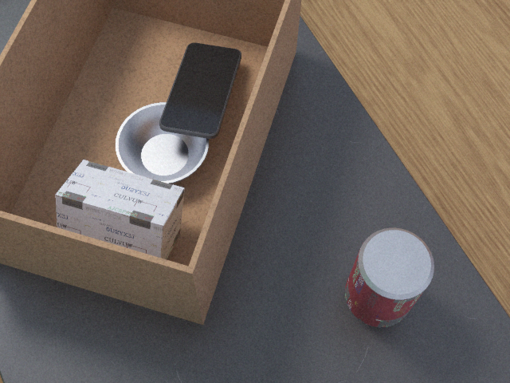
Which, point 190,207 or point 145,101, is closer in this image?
point 190,207

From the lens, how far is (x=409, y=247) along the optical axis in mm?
689

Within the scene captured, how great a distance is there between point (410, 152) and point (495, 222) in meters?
0.243

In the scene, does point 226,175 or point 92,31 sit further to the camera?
point 92,31

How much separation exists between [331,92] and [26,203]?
1.300 feet

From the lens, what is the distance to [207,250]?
659 millimetres

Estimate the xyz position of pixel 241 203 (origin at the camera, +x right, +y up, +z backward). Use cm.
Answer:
(-1.5, -1.3, -80.5)

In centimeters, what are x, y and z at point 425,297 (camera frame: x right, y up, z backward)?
(19.0, -11.7, -78.2)

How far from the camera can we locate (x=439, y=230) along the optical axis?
817mm

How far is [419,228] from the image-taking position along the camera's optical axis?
818 mm

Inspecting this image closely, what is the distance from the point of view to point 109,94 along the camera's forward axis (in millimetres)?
888

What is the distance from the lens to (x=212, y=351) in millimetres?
753

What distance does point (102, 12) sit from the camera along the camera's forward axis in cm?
91.8

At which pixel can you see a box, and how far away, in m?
[121, 208], 0.727 m

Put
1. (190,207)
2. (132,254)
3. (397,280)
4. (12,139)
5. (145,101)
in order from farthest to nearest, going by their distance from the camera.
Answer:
1. (145,101)
2. (190,207)
3. (12,139)
4. (397,280)
5. (132,254)

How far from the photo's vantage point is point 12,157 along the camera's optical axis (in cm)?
78.3

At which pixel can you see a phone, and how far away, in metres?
[201,91], 0.845 metres

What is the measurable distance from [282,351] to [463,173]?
3.228 ft

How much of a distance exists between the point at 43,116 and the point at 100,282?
225 millimetres
